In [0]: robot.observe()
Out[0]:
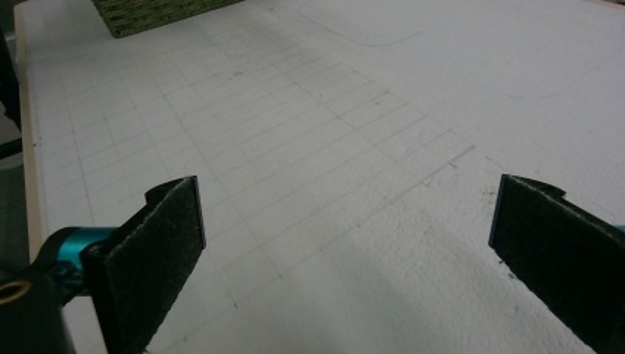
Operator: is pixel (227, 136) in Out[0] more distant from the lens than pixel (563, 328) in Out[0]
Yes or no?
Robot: Yes
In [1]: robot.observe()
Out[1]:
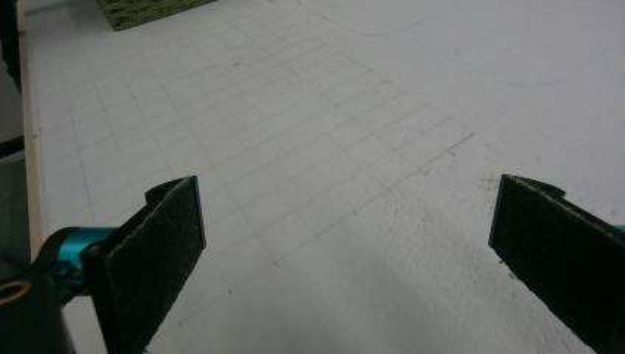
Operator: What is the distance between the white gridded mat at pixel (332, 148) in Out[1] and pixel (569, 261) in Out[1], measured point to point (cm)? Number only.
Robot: 14
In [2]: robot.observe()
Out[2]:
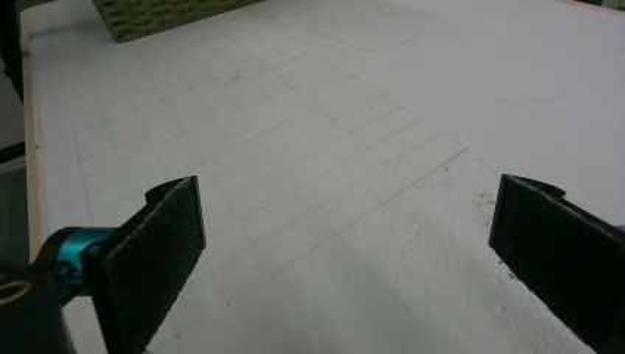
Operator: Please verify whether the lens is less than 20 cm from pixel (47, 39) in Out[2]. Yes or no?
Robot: No
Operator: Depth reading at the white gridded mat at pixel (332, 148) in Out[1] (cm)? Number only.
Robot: 20
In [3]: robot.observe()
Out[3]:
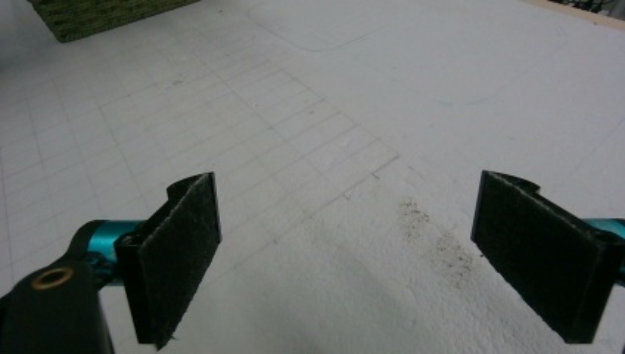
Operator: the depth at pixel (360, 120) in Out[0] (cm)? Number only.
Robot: 23
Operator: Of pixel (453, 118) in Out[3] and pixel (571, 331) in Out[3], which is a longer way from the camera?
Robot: pixel (453, 118) in Out[3]
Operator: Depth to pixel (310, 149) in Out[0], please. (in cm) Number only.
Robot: 21
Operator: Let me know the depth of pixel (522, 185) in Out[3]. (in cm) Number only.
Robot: 8
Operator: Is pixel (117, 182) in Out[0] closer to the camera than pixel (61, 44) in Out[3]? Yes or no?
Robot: Yes
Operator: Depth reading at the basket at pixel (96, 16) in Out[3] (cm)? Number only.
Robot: 35
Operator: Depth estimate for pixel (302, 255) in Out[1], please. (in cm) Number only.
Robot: 15
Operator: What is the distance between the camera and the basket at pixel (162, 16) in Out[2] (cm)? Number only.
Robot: 37
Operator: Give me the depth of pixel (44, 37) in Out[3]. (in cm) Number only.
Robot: 36
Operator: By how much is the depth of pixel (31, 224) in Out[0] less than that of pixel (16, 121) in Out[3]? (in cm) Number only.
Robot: 7
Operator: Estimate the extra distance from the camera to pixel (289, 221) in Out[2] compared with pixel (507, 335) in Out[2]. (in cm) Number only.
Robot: 5
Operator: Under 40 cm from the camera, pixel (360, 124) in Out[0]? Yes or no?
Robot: Yes
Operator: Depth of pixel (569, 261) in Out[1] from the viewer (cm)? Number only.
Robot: 7
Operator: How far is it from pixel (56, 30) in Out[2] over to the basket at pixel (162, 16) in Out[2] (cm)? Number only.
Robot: 16
